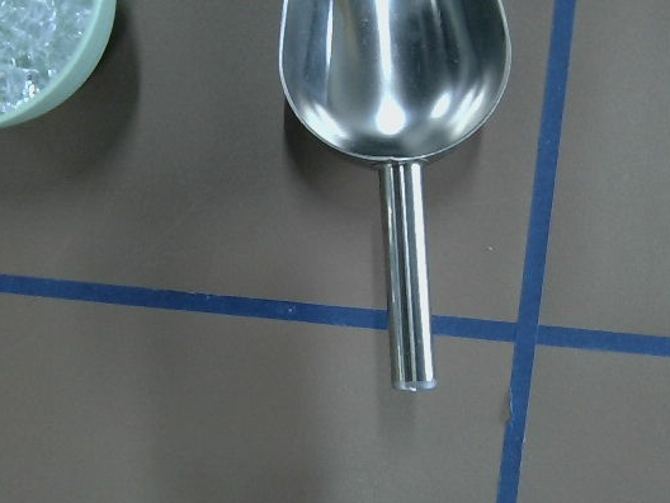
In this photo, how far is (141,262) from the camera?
301 mm

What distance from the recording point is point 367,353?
0.980ft

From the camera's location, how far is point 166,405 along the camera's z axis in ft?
0.999

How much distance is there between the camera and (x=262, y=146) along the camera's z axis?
0.970 feet

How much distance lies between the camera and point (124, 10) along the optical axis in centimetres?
29.4

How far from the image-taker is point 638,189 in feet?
0.950

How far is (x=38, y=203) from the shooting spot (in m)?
0.302

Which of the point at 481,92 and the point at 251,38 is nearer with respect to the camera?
the point at 481,92

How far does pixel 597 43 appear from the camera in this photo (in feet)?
0.941

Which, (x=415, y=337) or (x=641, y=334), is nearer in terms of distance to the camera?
(x=415, y=337)

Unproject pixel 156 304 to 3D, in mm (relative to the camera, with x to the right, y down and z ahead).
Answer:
(-93, 27, 302)

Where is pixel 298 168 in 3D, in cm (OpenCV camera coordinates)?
(-1.8, -4.2, 29.5)

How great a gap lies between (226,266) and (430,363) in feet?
0.385

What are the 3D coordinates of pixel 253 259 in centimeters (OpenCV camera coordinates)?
(-4.2, 0.4, 29.9)

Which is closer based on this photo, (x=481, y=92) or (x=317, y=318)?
(x=481, y=92)

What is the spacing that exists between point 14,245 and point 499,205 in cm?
25.0

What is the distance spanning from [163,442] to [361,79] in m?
0.209

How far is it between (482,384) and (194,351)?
0.487ft

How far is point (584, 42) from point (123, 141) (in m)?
0.232

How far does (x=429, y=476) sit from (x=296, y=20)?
0.758 feet

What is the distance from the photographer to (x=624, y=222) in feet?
0.953
